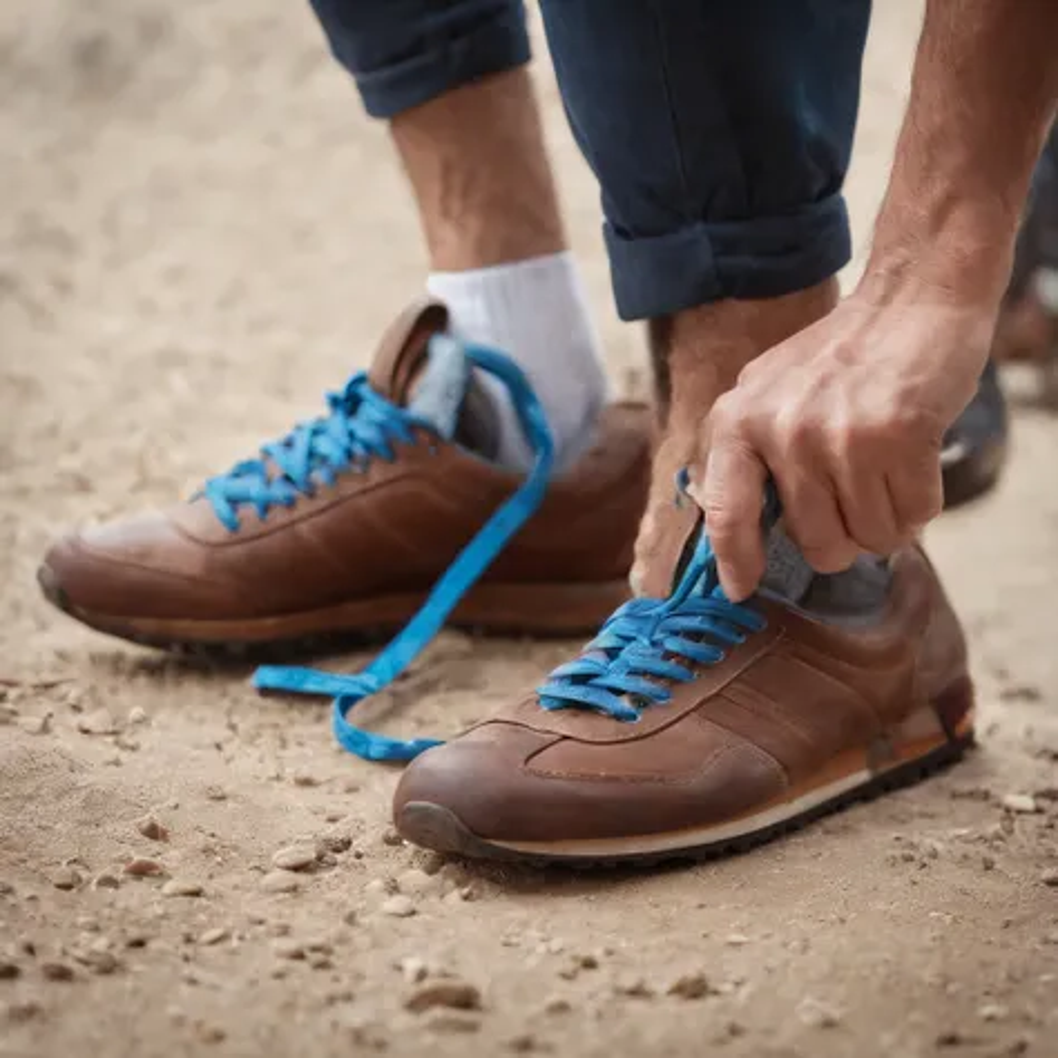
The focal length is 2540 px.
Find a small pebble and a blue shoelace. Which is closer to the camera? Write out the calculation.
Small pebble: at (445, 996), depth ≈ 91.7 cm
Blue shoelace: at (358, 445), depth ≈ 123.0 cm
Compare the depths: 91.7 < 123.0
Closer: small pebble
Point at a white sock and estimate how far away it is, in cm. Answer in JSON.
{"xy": [534, 344], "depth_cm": 125.1}
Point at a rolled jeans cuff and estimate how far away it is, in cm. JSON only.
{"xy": [728, 260], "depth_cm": 107.6}
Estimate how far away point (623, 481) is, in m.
1.248
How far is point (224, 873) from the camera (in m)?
1.021
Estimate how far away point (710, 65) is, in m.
1.047
